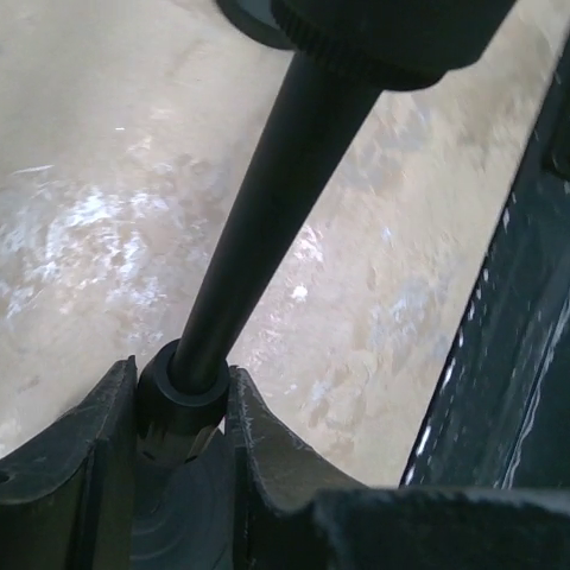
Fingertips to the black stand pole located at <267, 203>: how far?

Around 3.2 in.

